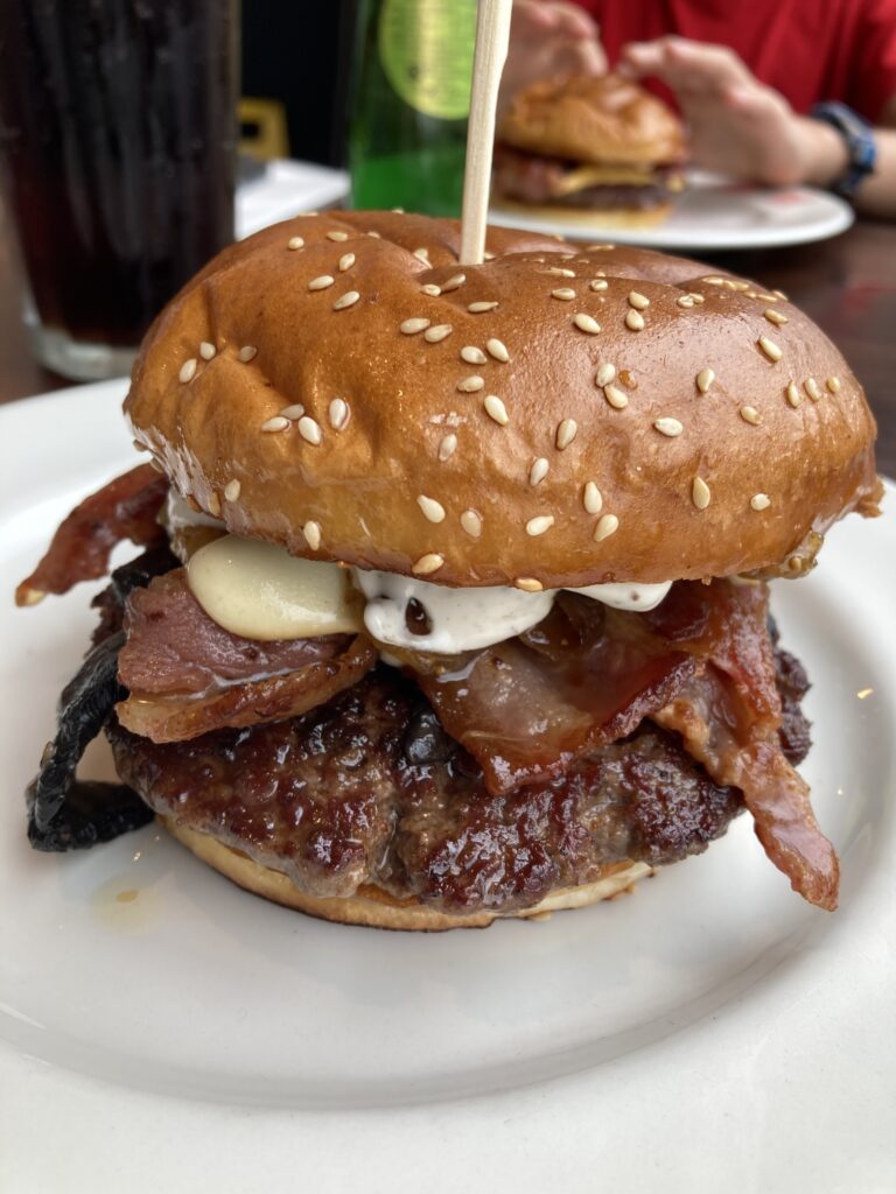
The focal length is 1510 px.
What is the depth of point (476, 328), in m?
0.23
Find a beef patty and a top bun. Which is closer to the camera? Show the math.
Beef patty: at (428, 800), depth ≈ 24.9 cm
Top bun: at (502, 408), depth ≈ 22.2 cm
Comparison: 22.2 < 24.9
Closer to the camera: top bun
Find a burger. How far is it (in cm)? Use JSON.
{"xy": [454, 576], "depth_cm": 22.7}
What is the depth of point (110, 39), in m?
0.35
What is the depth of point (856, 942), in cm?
24.9
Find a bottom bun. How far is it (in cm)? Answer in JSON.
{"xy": [385, 903], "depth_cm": 25.5}
